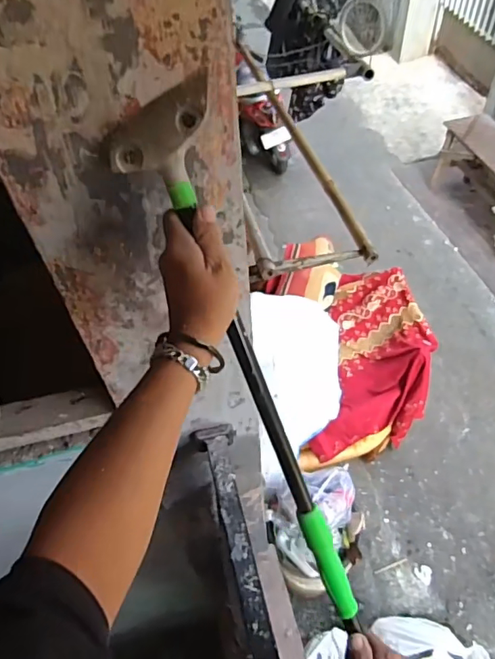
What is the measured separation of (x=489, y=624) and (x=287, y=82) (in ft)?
7.73

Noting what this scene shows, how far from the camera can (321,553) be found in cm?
54.5

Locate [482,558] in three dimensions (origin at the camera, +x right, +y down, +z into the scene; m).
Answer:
(1.163, 1.134, 2.434)

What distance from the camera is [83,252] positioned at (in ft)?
1.73

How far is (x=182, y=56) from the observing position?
1.314 ft

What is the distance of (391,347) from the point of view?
7.174 feet

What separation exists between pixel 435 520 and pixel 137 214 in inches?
103.03

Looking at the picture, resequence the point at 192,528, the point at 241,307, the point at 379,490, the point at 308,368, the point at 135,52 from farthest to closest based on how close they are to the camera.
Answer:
the point at 379,490
the point at 308,368
the point at 192,528
the point at 241,307
the point at 135,52

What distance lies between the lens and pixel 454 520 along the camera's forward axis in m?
2.60

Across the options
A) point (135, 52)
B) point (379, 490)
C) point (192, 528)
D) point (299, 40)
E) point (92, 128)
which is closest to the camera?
point (135, 52)

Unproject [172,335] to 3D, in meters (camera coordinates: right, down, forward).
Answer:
(-0.067, 0.006, 0.446)

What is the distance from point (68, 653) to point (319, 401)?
177.1 centimetres

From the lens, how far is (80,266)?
0.54m

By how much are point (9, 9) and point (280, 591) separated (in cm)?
148.8

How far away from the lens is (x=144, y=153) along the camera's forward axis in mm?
429

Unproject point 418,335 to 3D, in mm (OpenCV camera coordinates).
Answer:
(768, 28, 2223)

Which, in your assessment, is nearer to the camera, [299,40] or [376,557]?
[299,40]

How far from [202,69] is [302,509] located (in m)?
0.44

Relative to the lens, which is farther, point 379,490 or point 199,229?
point 379,490

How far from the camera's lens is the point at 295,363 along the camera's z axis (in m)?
2.02

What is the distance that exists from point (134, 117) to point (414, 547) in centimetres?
261.6

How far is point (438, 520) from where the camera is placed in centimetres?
260.0
